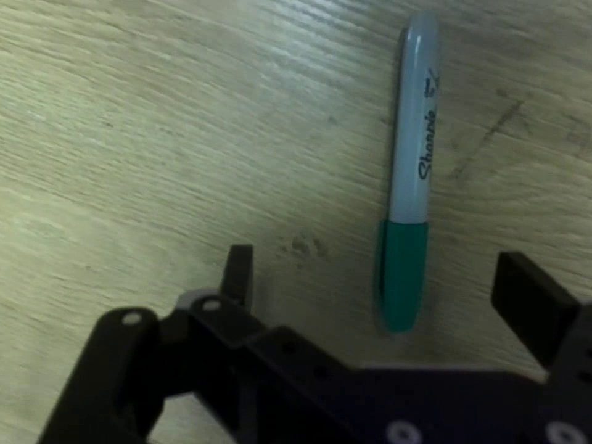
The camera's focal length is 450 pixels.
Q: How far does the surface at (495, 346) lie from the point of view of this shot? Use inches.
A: 8.9 in or so.
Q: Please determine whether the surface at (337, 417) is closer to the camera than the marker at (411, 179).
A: Yes
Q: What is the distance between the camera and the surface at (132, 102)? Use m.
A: Somewhere near 0.213 m.
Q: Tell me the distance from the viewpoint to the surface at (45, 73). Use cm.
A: 21.3 cm, roughly.
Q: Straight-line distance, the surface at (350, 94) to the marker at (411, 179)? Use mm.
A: Roughly 48 mm in a straight line.
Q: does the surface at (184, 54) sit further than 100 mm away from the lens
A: Yes
